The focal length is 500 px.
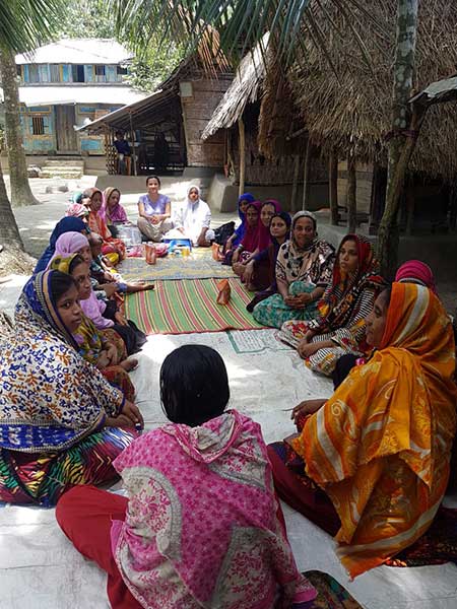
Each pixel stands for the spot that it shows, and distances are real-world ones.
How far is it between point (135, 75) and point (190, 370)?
21.9m

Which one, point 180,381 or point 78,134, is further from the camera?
point 78,134

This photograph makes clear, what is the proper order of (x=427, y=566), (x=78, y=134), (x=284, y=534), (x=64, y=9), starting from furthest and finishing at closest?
(x=78, y=134) > (x=64, y=9) > (x=427, y=566) > (x=284, y=534)

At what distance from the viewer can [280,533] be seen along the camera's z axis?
1.38 m

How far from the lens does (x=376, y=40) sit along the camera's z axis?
524cm

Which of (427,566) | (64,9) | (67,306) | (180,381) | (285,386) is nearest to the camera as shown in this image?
(180,381)

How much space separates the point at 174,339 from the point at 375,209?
12.6 feet

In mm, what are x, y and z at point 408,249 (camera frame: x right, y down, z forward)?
(2291, -703, 6387)

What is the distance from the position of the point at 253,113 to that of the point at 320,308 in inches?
322

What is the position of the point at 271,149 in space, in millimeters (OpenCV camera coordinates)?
(690, -2475, 8031)

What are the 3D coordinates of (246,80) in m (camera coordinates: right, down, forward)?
(0.34, -4.26, 9.55)

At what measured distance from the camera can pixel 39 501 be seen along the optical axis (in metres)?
2.19

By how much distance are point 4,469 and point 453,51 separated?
17.6ft

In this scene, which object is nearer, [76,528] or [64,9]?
[76,528]

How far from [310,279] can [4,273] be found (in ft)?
12.4

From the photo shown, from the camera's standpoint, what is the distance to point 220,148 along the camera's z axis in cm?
1455

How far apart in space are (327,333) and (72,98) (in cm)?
1945

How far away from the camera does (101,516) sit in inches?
75.1

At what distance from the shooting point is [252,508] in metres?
1.26

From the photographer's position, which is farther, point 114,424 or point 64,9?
point 64,9

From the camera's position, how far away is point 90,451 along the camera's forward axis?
7.19 ft

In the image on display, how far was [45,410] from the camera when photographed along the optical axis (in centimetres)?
208

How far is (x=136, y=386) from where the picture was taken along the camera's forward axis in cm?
342
